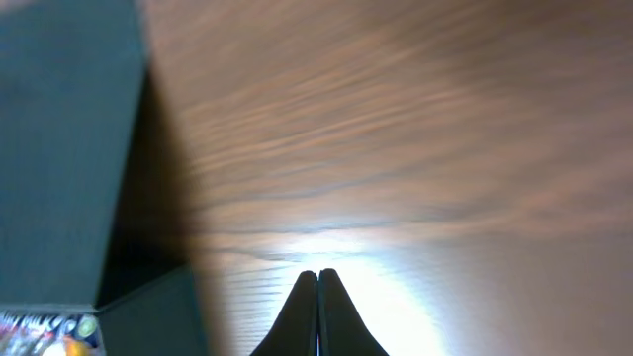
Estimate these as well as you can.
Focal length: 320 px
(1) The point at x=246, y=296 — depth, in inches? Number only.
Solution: 9.6
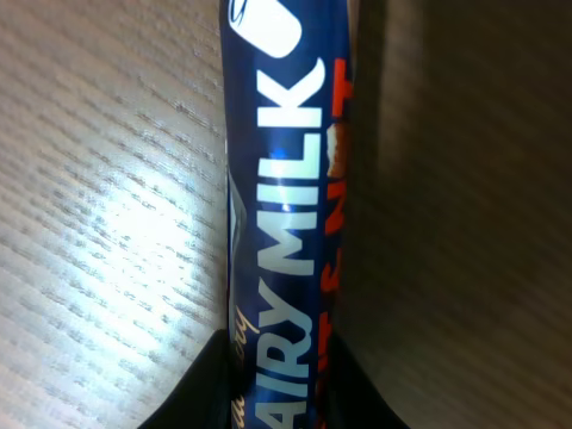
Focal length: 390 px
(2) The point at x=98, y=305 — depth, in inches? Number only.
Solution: 3.8
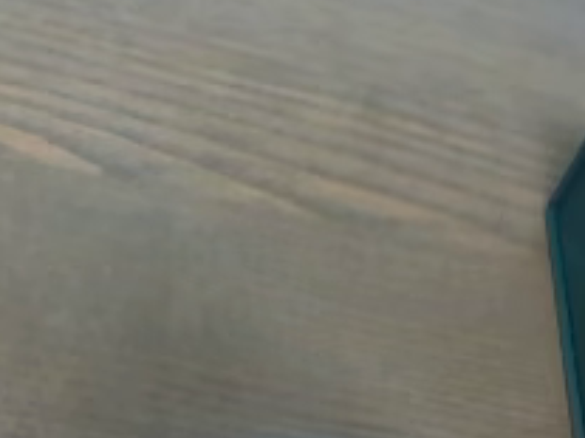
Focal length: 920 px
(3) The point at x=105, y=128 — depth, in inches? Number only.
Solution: 13.0
